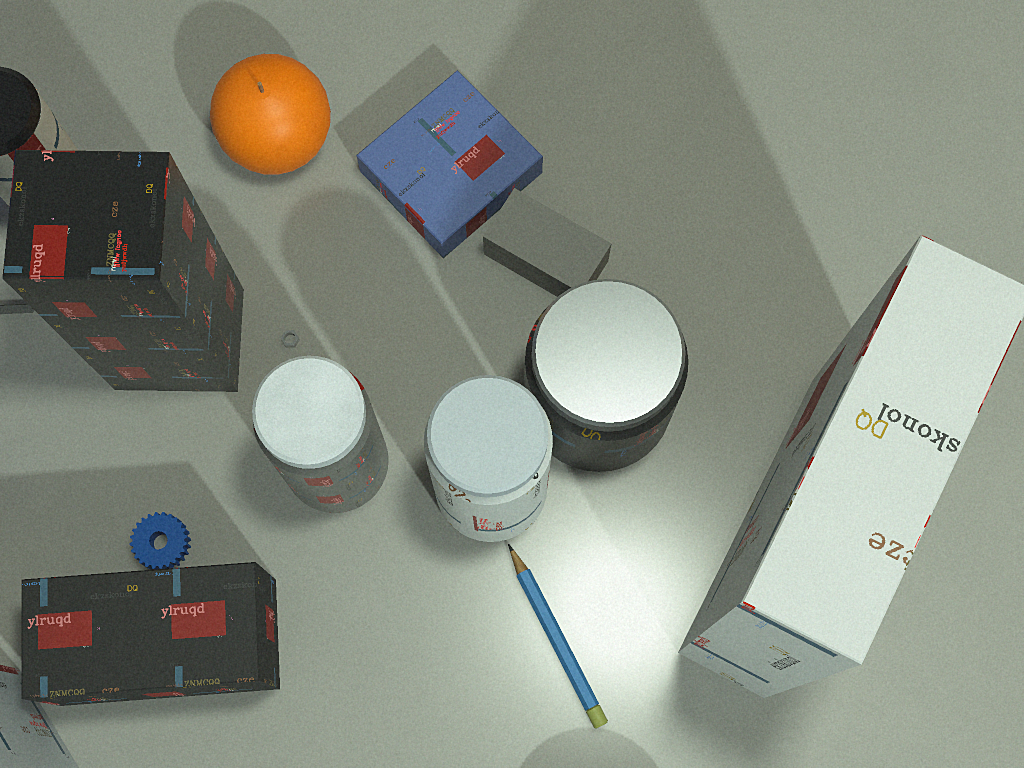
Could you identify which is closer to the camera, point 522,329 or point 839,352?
point 839,352

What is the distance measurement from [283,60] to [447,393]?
0.268 metres

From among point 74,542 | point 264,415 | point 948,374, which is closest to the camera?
point 948,374

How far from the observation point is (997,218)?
3.225 ft

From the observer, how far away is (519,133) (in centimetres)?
96.6

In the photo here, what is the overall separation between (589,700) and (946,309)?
333mm

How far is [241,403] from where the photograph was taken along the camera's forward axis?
95.4 centimetres

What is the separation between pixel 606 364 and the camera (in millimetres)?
843

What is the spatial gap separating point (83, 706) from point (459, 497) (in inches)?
10.82

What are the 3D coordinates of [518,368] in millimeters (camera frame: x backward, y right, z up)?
(-959, 4, 9)

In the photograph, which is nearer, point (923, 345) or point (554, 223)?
point (923, 345)

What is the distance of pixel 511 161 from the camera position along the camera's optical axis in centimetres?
96.2

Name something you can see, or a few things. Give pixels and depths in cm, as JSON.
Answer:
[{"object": "jar", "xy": [489, 457], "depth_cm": 79.0}, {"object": "pencil", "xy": [558, 642], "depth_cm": 91.0}]

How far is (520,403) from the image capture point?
79.7 centimetres

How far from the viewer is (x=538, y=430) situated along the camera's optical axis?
794mm

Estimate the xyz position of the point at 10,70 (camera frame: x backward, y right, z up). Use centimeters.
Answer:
(-86.4, -27.4, 17.1)

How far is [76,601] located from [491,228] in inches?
12.61

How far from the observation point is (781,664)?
76.3 centimetres
